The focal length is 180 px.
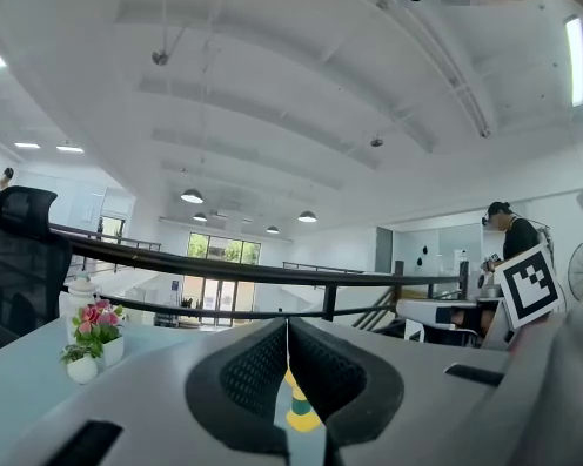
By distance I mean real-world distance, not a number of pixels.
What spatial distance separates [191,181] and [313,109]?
420.9cm

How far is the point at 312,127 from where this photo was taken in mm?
3189

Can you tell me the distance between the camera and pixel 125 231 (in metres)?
3.38

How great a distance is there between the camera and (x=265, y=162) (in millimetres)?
4264

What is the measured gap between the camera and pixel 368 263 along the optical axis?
176.38 inches

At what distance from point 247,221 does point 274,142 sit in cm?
326.6

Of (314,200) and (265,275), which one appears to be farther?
(314,200)

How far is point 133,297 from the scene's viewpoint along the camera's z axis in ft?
16.43

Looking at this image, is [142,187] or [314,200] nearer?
[142,187]

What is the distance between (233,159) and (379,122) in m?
3.33

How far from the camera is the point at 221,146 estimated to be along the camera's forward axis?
3.79 meters

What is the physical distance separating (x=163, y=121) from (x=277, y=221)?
4.87 metres

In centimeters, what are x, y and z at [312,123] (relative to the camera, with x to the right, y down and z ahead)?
(41.0, -209.6, 309.1)

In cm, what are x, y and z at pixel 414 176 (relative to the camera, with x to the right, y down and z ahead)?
(287.4, -130.8, 362.3)

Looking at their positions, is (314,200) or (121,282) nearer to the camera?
(121,282)

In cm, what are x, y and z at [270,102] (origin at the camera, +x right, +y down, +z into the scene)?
(-33.4, -225.6, 264.9)

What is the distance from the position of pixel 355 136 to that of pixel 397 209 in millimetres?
1960

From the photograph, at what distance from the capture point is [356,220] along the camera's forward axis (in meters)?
4.93

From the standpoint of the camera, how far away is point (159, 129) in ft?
9.94

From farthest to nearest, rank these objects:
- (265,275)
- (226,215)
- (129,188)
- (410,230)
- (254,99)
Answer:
1. (226,215)
2. (410,230)
3. (129,188)
4. (254,99)
5. (265,275)

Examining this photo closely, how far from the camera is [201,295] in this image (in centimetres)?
636.4

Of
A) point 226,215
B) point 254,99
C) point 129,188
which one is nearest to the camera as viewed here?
point 254,99

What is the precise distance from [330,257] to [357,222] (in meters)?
1.44
